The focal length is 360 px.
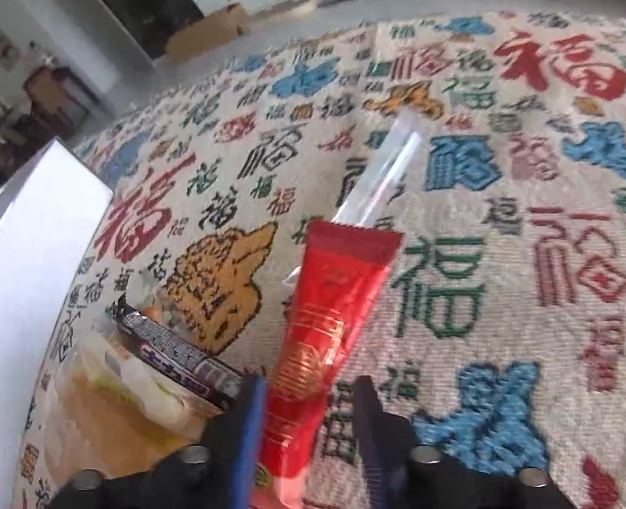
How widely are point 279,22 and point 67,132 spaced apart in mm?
2650

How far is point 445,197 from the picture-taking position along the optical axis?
18.5 centimetres

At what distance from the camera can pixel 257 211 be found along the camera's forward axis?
0.24 metres

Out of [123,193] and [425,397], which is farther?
[123,193]

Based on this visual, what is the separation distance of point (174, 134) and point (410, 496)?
41.8 cm

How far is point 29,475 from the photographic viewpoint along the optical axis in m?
0.20

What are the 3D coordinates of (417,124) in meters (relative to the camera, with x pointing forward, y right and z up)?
(0.207, 0.064, 0.081)

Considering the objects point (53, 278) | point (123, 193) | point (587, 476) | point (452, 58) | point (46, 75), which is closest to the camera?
point (587, 476)

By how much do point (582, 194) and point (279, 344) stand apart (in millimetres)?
180

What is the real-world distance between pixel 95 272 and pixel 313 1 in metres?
2.41

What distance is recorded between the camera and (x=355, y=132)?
0.802ft

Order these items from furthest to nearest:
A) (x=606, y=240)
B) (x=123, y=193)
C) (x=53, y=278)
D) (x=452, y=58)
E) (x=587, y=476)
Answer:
1. (x=123, y=193)
2. (x=53, y=278)
3. (x=452, y=58)
4. (x=606, y=240)
5. (x=587, y=476)

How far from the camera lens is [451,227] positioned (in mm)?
174

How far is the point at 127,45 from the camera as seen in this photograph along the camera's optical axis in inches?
119.52

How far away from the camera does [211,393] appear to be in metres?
0.13

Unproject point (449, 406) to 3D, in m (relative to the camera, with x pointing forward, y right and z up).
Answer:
(0.129, 0.055, -0.060)

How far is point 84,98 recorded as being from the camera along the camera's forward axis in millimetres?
3245

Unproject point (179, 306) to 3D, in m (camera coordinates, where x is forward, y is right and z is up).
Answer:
(0.223, -0.087, -0.033)

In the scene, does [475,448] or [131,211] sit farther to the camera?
[131,211]

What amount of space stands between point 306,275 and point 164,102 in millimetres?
460

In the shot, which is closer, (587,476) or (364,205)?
(587,476)

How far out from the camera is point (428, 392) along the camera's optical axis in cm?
13.5

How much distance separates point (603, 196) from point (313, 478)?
20.1 centimetres
